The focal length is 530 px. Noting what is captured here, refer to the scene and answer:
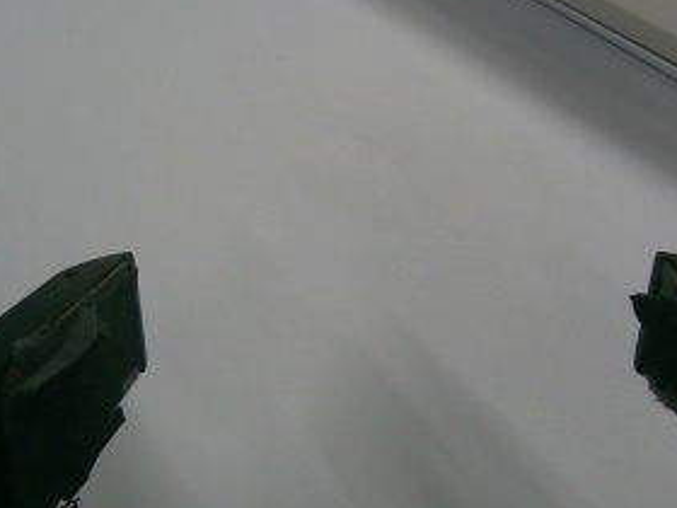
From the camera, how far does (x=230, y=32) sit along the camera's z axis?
0.23 m

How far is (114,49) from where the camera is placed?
22.1cm

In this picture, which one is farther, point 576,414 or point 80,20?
point 80,20

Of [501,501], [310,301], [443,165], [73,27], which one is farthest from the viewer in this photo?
[73,27]

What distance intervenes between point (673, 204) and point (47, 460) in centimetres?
19.1

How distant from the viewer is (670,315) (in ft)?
0.26

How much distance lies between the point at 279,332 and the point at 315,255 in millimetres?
28

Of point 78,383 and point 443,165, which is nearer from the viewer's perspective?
point 78,383

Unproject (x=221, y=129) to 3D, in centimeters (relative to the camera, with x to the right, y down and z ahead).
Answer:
(-4.4, -4.7, 19.7)

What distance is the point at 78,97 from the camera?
0.21 metres

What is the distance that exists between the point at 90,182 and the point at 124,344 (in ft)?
0.40

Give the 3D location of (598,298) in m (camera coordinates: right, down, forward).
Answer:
(0.079, 0.013, 0.159)

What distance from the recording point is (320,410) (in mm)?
143

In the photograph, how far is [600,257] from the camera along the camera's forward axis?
16.6 centimetres

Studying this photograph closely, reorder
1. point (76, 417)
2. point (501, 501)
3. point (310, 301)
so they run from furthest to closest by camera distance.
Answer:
point (310, 301)
point (501, 501)
point (76, 417)

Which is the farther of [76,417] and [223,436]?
[223,436]

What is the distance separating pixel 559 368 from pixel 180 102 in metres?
0.16

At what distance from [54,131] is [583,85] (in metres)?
0.21

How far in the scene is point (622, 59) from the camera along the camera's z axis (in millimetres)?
213

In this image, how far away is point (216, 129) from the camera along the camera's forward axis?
0.645 feet

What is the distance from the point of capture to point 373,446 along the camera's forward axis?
0.454ft

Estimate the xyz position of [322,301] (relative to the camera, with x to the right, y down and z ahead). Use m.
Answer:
(-0.005, 0.014, 0.160)
